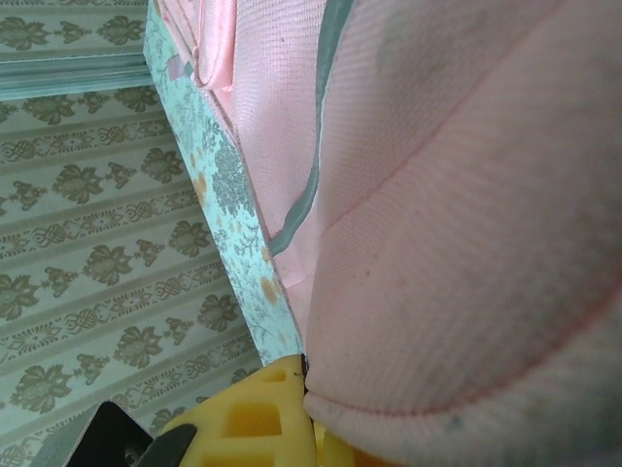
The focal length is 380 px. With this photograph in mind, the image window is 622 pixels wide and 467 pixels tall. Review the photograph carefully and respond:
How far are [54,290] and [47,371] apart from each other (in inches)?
4.57

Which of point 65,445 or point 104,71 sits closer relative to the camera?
point 65,445

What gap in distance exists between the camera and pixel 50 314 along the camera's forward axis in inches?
22.04

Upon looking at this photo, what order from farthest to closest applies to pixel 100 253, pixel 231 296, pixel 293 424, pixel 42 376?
1. pixel 231 296
2. pixel 100 253
3. pixel 42 376
4. pixel 293 424

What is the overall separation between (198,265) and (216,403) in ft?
2.08

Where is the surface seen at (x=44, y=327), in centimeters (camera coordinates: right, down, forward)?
(-39.8, 13.9, 55.4)

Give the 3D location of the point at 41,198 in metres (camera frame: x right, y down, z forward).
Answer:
(-0.426, -0.053, 0.586)

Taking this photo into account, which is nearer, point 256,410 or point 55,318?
point 256,410

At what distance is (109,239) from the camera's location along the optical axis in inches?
24.35

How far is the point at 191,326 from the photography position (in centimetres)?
64.9

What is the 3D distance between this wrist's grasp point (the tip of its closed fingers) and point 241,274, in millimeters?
473

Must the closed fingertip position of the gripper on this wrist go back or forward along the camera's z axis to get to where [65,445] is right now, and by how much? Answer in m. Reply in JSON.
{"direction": "forward", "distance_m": 0.025}

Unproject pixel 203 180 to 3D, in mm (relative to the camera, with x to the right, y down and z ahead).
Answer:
(-164, -78, 564)

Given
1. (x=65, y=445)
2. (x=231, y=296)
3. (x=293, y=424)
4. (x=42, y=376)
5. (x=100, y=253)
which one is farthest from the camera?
(x=231, y=296)

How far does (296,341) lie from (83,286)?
367mm

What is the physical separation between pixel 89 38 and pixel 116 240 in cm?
32.2

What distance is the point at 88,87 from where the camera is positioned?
0.64 meters

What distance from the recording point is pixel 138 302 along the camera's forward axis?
618mm

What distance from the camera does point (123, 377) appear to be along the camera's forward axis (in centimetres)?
58.6

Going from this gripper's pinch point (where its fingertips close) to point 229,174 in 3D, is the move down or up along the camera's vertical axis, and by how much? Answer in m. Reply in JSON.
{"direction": "up", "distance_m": 0.108}

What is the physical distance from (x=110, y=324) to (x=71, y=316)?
2.18 inches

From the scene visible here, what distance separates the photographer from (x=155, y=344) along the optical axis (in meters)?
0.62

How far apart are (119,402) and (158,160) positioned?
0.41 meters

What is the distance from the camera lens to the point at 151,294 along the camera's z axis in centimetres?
62.9

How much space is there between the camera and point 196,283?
667 mm

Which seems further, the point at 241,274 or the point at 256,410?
the point at 241,274

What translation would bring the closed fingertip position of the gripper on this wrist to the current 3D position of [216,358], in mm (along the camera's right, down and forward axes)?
(-171, 181, 563)
